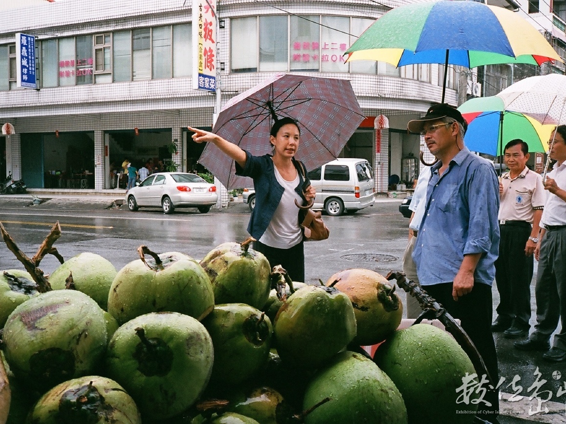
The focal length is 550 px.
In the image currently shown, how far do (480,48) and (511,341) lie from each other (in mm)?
3281

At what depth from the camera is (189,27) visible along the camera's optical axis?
23.3 metres

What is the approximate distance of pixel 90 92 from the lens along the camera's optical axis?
83.0 feet

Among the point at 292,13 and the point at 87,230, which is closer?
the point at 87,230

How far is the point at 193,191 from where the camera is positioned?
18779 millimetres

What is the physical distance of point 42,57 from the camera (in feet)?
86.6

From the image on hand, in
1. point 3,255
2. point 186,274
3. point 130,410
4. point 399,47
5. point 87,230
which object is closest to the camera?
point 130,410

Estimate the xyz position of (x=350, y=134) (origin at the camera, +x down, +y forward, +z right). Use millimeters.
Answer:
(-599, 4234, 516)

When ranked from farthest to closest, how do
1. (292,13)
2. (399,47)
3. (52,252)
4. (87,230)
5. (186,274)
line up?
(292,13) → (87,230) → (399,47) → (52,252) → (186,274)

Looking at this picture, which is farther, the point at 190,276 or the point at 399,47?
the point at 399,47

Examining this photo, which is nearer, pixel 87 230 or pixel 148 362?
pixel 148 362

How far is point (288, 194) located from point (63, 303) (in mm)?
2361

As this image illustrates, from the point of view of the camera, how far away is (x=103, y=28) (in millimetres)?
24828

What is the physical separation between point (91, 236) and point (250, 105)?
30.6 ft

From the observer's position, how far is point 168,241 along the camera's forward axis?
449 inches

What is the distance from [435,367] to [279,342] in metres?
0.46

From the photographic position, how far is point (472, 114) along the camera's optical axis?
724cm

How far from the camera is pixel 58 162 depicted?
30.4 meters

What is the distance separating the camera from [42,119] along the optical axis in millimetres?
28786

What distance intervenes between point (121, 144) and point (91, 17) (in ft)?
21.7

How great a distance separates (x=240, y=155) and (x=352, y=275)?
1629mm

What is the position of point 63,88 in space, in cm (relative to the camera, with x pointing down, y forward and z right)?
(-580, 2572, -1032)

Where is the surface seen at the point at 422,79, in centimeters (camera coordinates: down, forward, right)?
(-584, 2429, 615)
